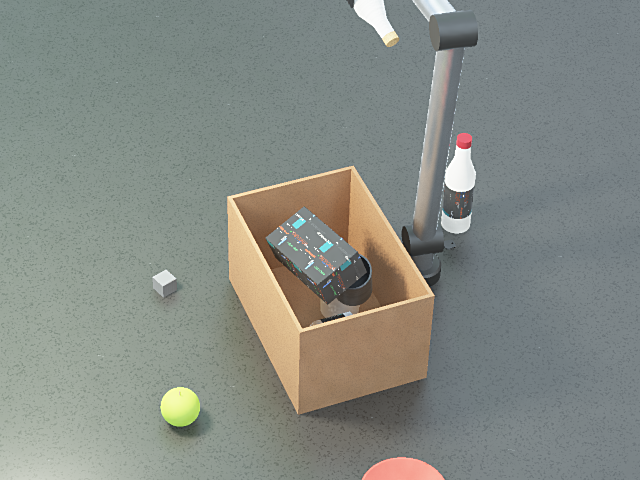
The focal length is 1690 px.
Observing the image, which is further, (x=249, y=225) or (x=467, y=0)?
(x=467, y=0)

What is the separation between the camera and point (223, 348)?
10.610 ft

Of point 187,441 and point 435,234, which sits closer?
point 187,441

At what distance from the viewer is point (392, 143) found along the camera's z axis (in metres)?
3.686

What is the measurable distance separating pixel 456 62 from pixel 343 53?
1.011 meters

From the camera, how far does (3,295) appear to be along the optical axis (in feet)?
10.905

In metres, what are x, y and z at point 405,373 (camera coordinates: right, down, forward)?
(0.160, 0.249, 3.158)

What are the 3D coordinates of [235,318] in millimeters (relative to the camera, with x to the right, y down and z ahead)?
(-164, 153, 3292)

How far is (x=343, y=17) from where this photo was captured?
4019 millimetres

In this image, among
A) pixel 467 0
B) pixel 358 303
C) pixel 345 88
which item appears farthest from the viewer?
pixel 467 0

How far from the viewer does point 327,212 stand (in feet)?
10.966

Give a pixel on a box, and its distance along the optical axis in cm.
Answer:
[316,255], 310.8 cm

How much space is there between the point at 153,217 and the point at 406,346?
0.682 m

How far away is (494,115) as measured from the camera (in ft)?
12.348

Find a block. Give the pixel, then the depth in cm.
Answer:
(164,283), 331.0 cm

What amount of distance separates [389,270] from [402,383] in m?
0.217

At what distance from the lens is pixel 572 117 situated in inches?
148.21

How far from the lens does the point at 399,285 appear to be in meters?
3.186

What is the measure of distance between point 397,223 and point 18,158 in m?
0.827
